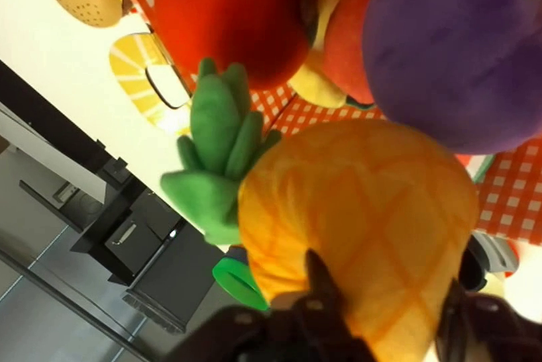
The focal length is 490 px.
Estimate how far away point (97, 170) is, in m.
2.208
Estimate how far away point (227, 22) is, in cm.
20.4
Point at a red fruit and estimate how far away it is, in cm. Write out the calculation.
Pixel: (242, 29)
Opposite edges: (157, 33), (314, 33)
Size in pixels = 314 - 157 = 157 px
Actual size ≈ 7.2 cm
Depth = focal length * actual size / size in pixels = 490 * 7.2 / 157 = 22.5 cm
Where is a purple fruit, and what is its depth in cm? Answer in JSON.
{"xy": [464, 64], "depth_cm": 15.1}
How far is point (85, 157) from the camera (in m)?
2.190
